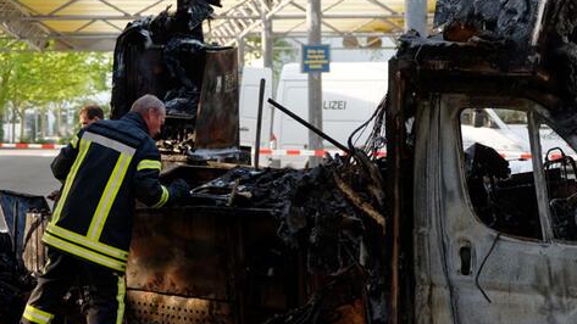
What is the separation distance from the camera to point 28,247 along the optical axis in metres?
8.39

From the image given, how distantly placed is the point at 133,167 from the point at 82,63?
56028 millimetres

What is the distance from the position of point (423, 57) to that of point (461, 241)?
972 millimetres

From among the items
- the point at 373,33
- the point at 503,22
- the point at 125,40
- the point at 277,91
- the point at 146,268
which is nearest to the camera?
the point at 503,22

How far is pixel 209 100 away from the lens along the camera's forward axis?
9.65 meters

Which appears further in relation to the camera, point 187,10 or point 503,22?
point 187,10

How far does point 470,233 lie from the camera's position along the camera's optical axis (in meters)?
6.11

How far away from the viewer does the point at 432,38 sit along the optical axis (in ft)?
20.9

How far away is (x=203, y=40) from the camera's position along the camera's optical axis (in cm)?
1010

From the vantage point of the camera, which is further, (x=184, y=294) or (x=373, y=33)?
(x=373, y=33)

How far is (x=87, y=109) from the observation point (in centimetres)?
1094

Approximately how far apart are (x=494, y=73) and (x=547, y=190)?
65 centimetres

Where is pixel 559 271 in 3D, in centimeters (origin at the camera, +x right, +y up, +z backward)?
(132, -53, -580)

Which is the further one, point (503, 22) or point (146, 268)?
point (146, 268)

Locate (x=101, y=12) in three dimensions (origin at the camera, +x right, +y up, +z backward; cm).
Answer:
(-506, 405, -3246)

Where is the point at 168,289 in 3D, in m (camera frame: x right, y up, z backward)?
(-0.74, -0.79, -7.40)

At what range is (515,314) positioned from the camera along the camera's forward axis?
596 cm

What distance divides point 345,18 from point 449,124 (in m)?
28.4

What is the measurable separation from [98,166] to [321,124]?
52.8 feet

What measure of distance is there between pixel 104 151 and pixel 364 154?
4.93 ft

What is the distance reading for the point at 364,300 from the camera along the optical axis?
6512mm

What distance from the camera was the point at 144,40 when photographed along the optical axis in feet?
31.9

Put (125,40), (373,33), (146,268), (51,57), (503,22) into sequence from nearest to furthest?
1. (503,22)
2. (146,268)
3. (125,40)
4. (373,33)
5. (51,57)
